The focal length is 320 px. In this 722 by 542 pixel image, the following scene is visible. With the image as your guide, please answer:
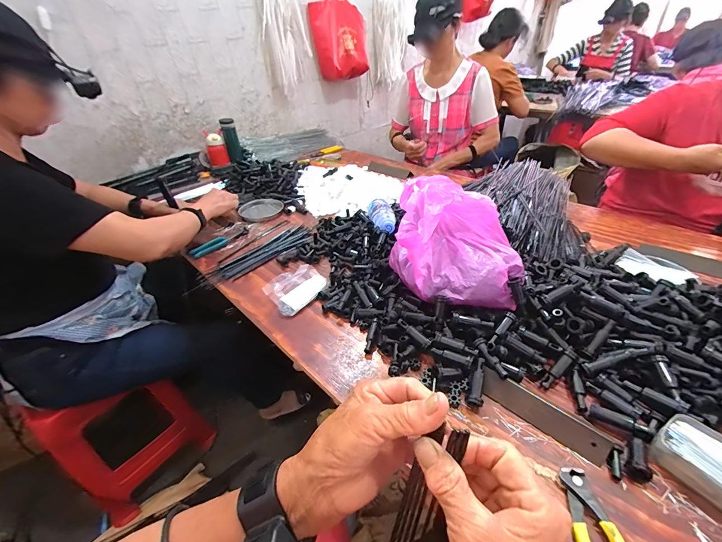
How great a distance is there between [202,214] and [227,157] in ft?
2.151

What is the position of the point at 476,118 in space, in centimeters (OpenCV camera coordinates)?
(48.3, -63.8, 134.6)

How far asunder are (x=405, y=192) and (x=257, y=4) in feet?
3.910

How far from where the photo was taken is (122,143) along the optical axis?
1.227 metres

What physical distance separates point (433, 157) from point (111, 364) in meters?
1.379

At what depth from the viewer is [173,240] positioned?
72.9cm

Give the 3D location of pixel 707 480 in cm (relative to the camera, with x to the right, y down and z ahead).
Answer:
(38.1, 23.0, 35.2)

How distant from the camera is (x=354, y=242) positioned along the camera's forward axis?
2.556ft

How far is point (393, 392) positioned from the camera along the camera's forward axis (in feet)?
0.865

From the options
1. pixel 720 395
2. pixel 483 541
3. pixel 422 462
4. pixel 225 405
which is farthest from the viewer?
pixel 225 405

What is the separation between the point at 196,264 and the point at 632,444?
0.890 m

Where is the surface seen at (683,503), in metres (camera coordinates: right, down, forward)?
(0.353, 0.255, 0.351)

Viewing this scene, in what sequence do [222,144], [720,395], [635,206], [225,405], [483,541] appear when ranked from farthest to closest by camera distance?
[222,144] > [225,405] > [635,206] > [720,395] > [483,541]

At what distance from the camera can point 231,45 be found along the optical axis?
1.304m

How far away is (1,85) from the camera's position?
618 mm

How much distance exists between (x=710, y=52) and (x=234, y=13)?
170.4 cm

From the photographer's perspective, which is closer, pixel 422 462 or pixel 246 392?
pixel 422 462

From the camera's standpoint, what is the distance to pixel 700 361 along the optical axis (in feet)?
1.445

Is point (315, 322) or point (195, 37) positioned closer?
point (315, 322)

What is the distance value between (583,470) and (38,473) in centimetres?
164.8

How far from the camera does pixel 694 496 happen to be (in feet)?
1.172

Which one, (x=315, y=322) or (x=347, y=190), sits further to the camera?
(x=347, y=190)

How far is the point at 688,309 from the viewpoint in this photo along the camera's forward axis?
497 mm
